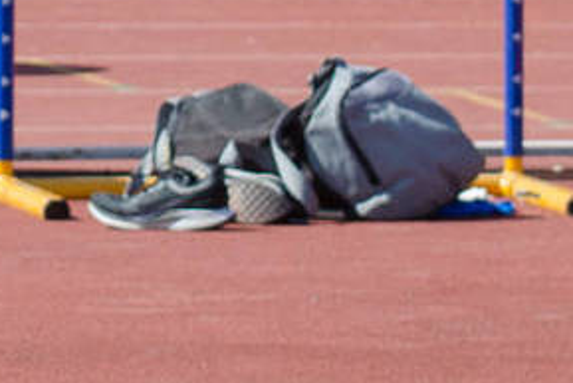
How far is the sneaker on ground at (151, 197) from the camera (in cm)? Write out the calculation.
Endpoints: (88, 207), (230, 208)
Actual size: about 38.3 cm
Size in the image = sqrt((230 - 88)^2 + (208 - 207)^2) = 142 px
Focal length: about 5960 px
Depth = focal length * actual size / size in the image = 5960 * 38.3 / 142 = 1607.5 cm
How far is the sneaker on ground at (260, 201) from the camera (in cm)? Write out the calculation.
Endpoints: (227, 204), (296, 204)
Actual size: about 18.5 cm
Size in the image = 296 - 227 = 69 px
Depth = focal length * actual size / size in the image = 5960 * 18.5 / 69 = 1598.0 cm
